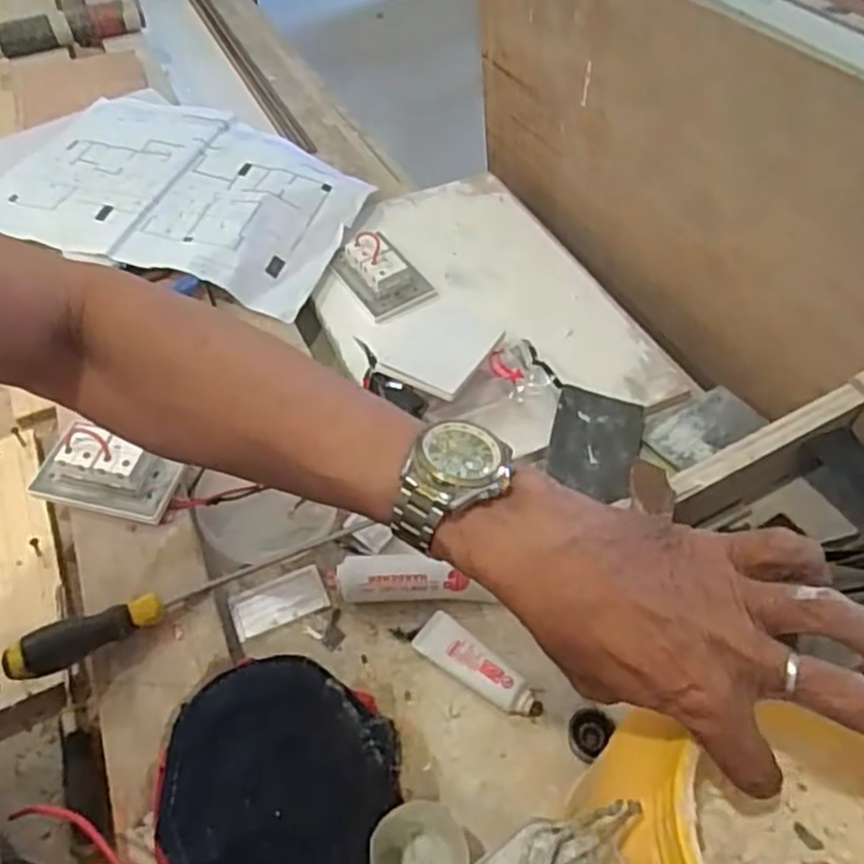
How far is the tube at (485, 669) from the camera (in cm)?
54.5
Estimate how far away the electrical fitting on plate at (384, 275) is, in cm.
78.5
